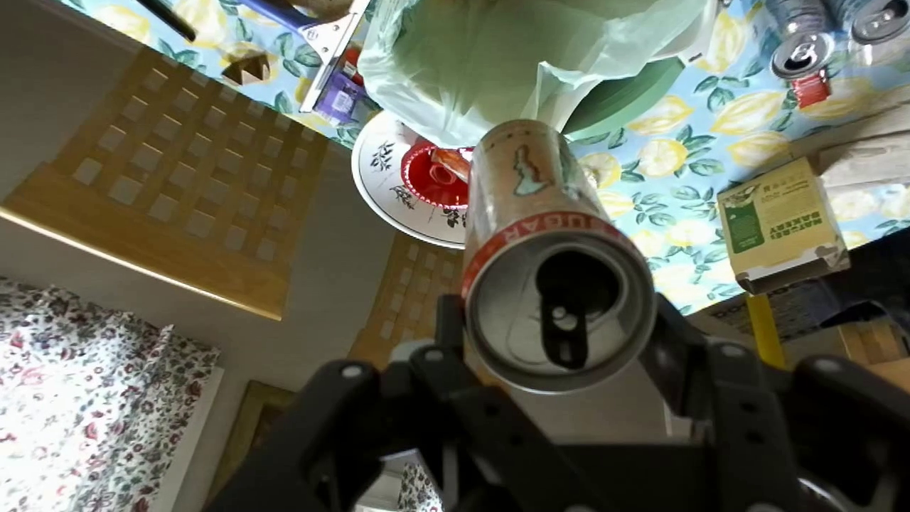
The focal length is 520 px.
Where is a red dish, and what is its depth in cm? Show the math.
Pixel: (434, 183)
Edge pixels: (416, 195), (447, 169)
Size in the image = sqrt((447 - 416)**2 + (195 - 169)**2) = 40 px
Physical size ~ 6.7 cm
Distance = focal length * physical size / size in the image = 520 * 6.7 / 40 = 87.1 cm
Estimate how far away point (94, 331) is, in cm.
118.3
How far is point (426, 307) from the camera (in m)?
1.144
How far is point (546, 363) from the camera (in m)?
0.154
